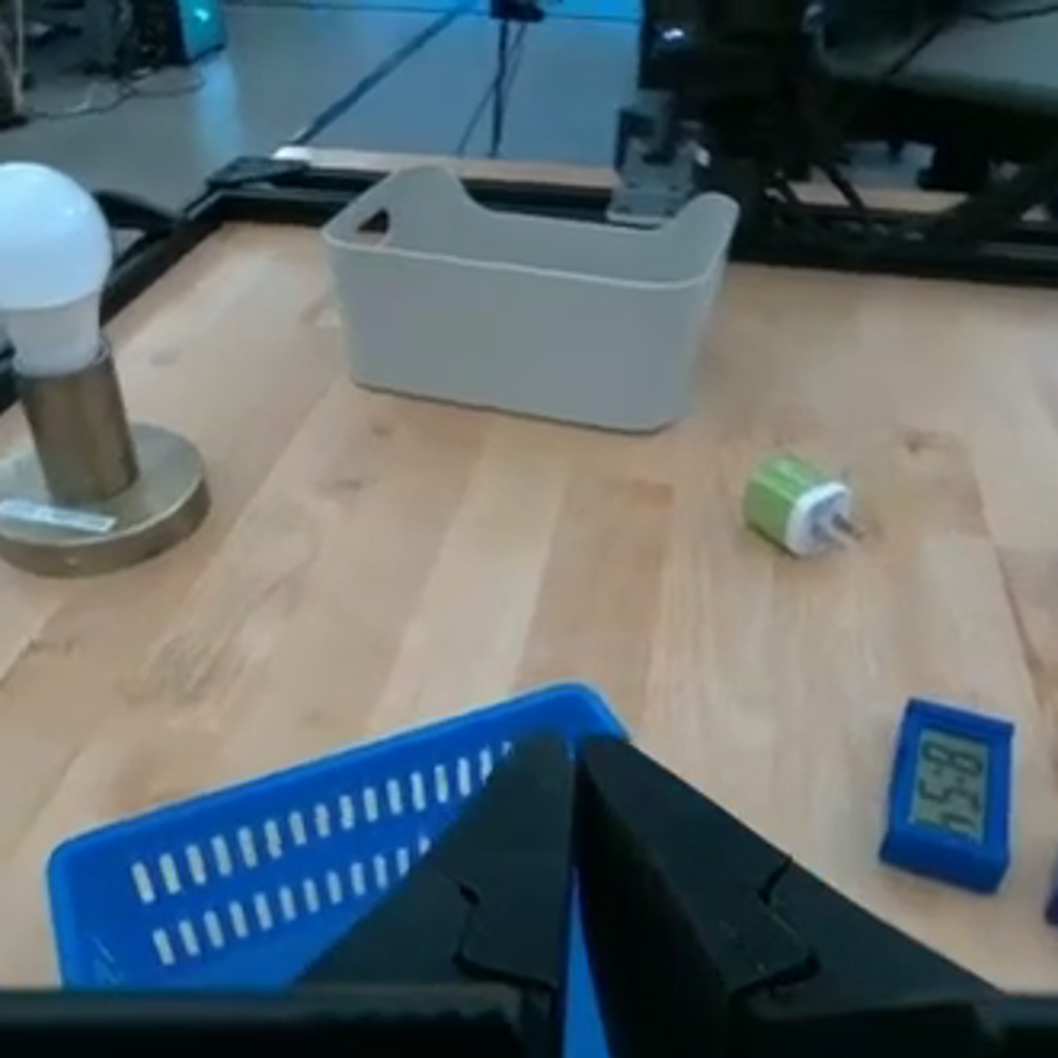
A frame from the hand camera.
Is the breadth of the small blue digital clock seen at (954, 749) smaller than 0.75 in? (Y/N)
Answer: N.
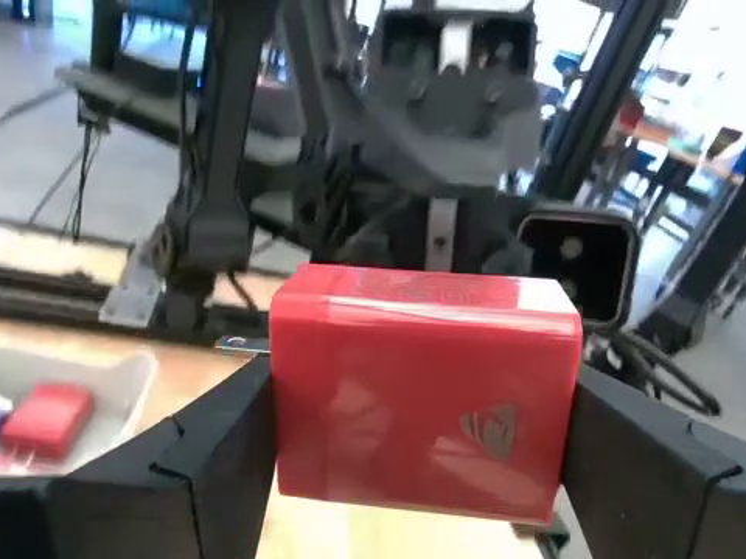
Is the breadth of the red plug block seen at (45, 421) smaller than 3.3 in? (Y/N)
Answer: Y.
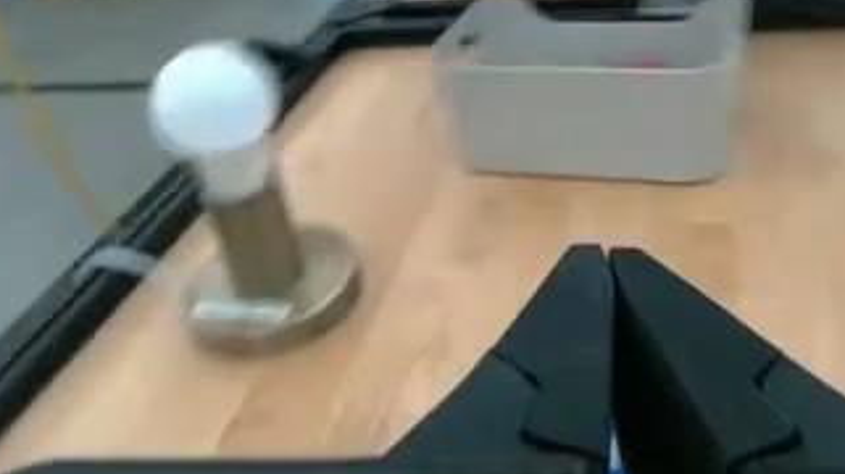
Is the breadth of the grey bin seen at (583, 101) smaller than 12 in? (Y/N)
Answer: Y.
